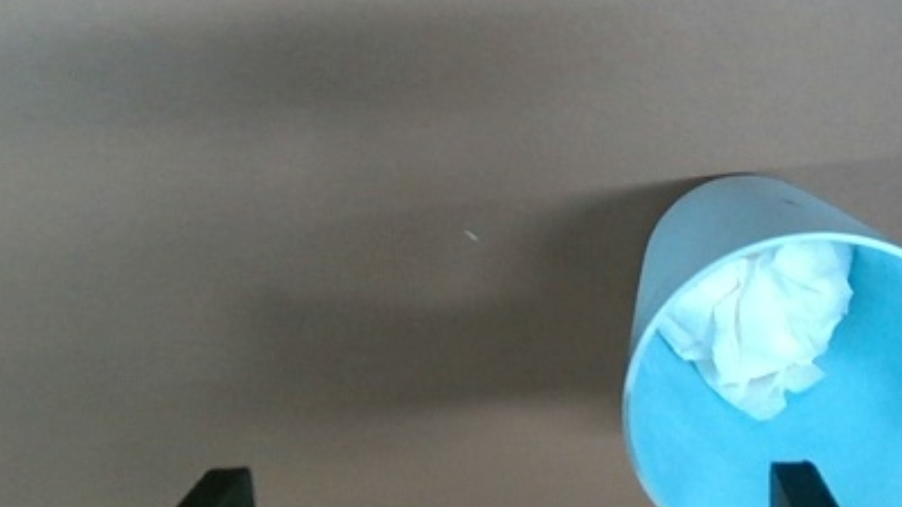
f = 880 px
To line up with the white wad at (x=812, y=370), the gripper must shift right.
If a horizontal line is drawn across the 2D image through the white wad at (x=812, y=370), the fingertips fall below it.
